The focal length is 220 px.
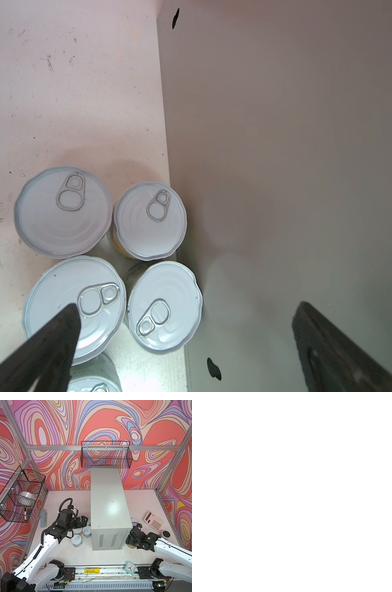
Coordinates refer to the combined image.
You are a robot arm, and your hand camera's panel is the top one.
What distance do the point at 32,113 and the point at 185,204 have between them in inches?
7.88

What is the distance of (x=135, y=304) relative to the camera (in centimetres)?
19.4

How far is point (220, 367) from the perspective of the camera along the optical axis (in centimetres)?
19.6

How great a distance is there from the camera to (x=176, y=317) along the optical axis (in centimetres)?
20.8

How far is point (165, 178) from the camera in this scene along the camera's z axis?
30.4 centimetres

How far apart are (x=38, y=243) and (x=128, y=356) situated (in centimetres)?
15.1

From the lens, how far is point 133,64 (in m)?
0.321

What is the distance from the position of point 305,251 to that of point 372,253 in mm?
33

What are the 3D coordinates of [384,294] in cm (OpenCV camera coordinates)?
(8.1, 4.0, 9.9)

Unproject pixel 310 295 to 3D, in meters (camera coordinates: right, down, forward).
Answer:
(0.065, 0.052, 0.128)

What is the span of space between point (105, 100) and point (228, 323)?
28.5cm

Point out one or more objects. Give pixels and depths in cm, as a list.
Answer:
- lid (57,291): 16.8 cm

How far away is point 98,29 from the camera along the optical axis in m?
0.306

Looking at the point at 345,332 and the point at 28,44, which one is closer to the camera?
the point at 345,332

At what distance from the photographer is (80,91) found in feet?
0.898

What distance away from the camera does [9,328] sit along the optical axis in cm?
19.4

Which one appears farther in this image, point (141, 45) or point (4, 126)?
point (141, 45)

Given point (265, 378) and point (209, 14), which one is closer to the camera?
point (265, 378)
